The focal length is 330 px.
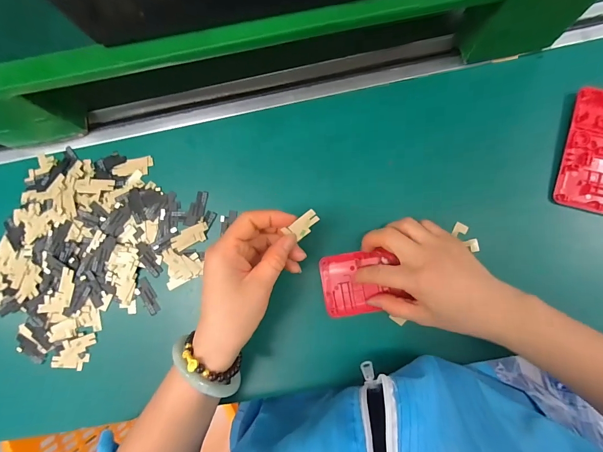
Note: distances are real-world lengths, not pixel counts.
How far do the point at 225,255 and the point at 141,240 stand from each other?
0.517 ft

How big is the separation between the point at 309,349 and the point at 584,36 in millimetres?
449

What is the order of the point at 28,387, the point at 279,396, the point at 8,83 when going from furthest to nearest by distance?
the point at 28,387
the point at 279,396
the point at 8,83

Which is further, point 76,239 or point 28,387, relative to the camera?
point 28,387

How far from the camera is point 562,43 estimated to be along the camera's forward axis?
347 millimetres

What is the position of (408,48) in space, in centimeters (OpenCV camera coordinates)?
(12.3, -20.3, 37.4)

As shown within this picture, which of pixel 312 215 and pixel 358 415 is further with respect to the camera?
pixel 312 215

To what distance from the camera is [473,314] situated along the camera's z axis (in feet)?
0.870

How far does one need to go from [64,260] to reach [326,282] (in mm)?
281

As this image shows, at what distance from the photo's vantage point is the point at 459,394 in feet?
0.810

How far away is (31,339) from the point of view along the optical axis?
1.151 ft

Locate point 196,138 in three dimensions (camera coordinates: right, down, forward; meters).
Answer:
(-0.114, -0.095, 0.355)

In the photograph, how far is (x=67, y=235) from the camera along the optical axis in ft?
1.157

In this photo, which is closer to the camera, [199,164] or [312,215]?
[312,215]

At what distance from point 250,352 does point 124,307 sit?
0.144 metres

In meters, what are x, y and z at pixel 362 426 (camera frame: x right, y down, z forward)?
(0.040, 0.132, 0.215)

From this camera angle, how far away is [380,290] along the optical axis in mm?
330

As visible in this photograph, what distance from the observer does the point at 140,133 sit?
0.361 meters

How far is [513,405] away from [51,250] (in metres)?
0.454

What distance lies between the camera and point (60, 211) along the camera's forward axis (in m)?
0.357

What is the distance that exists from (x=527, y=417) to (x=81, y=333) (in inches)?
16.26

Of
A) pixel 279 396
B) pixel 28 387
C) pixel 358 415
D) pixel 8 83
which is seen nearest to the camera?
pixel 358 415

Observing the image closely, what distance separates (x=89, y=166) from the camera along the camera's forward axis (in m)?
0.366
